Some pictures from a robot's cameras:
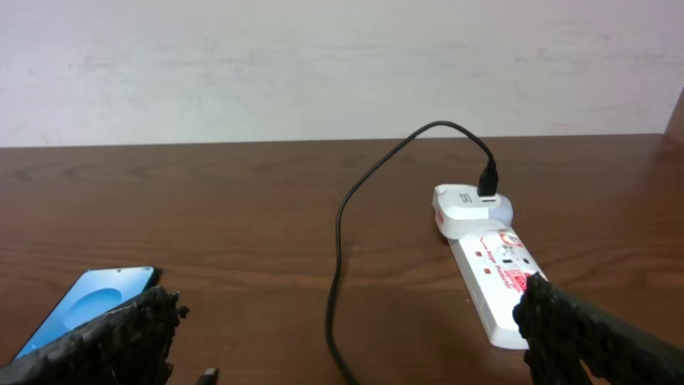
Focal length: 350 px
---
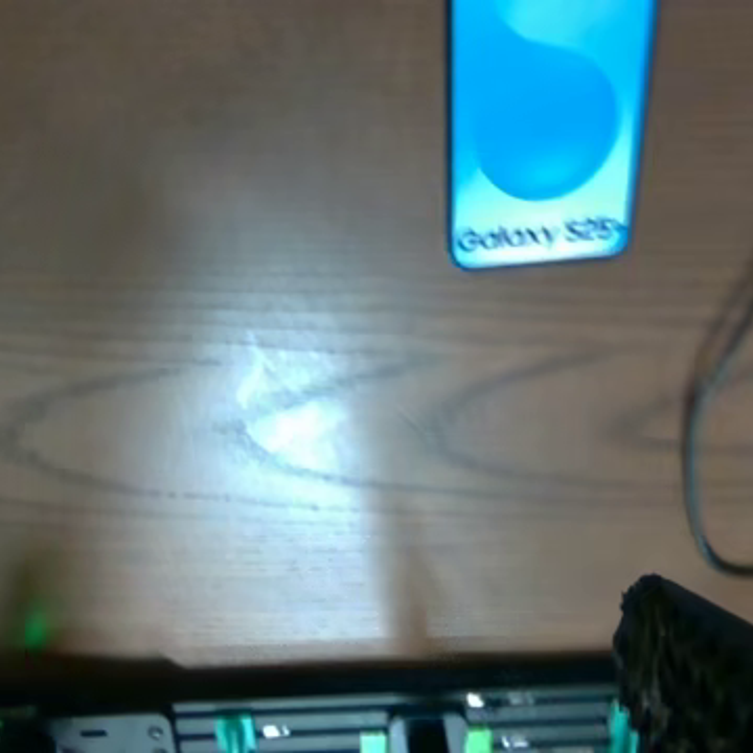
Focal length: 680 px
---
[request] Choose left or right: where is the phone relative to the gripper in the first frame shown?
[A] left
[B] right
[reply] A
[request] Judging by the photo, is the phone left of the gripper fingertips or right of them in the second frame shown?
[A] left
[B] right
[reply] B
